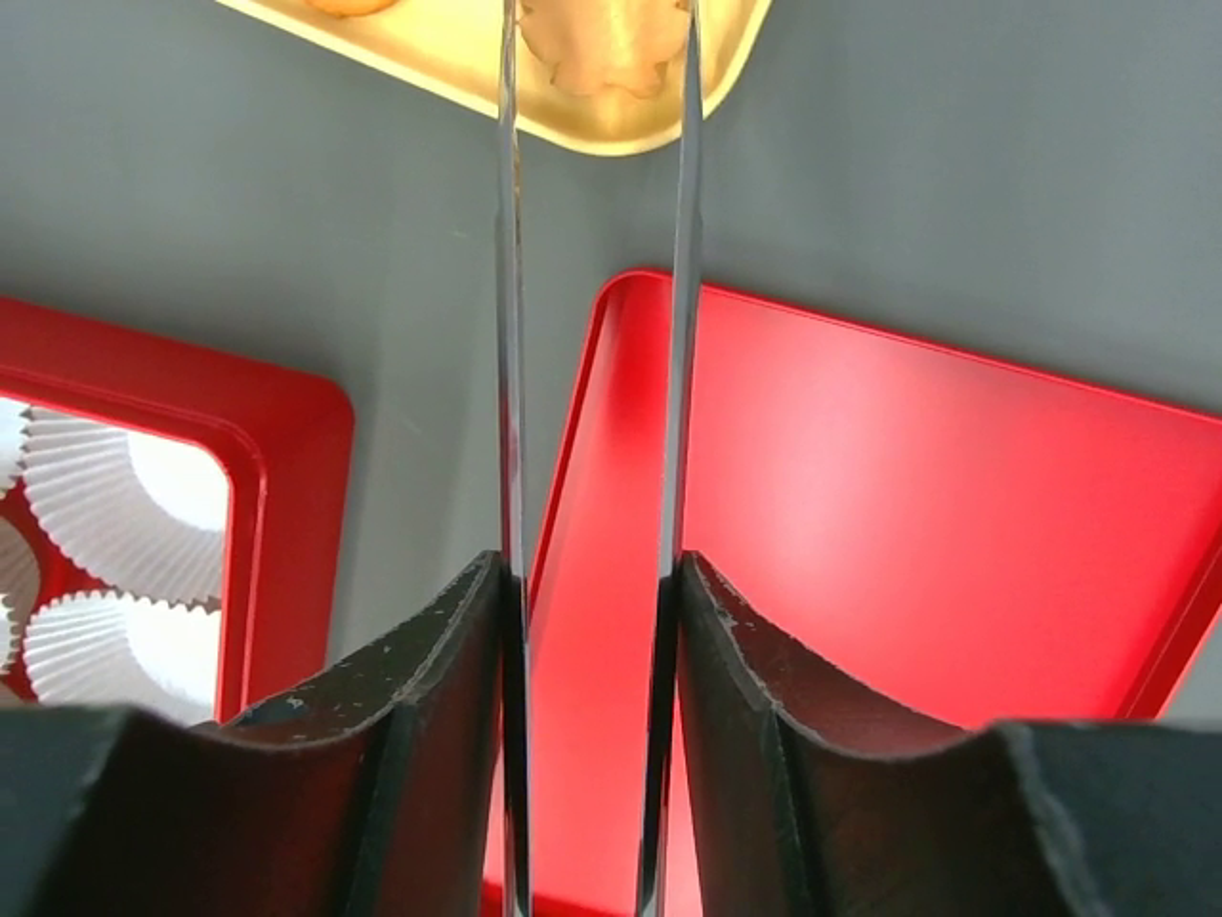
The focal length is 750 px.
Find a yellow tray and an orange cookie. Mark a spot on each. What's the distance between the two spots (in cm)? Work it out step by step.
Yellow tray: at (440, 46), depth: about 19.0 cm
Orange cookie: at (596, 46), depth: about 18.1 cm
Offset across the image: about 4.0 cm
Depth offset = 19.0 - 18.1 = 0.9 cm
Straight-line distance = sqrt(offset across the image^2 + depth offset^2) = sqrt(4.0^2 + 0.9^2) = 4.1 cm
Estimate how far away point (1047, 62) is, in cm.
18.2
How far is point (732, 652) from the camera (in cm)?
9.4
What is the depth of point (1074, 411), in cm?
20.8
